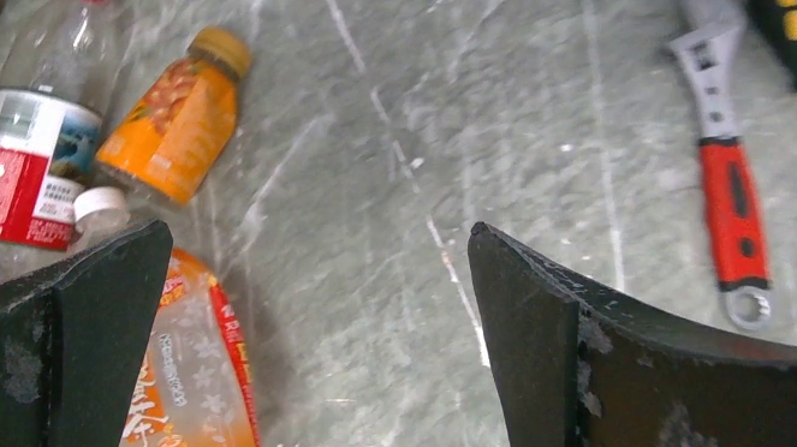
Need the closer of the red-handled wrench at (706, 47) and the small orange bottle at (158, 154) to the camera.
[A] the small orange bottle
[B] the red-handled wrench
A
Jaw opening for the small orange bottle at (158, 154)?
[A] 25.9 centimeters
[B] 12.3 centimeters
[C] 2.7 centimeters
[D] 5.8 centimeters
D
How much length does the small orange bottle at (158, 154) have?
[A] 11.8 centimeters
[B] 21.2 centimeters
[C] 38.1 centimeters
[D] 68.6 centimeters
A
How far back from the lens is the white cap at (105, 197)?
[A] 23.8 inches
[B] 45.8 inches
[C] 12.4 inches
C
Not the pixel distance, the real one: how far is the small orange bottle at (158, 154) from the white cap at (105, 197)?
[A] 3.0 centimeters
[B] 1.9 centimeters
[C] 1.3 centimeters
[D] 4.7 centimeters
D
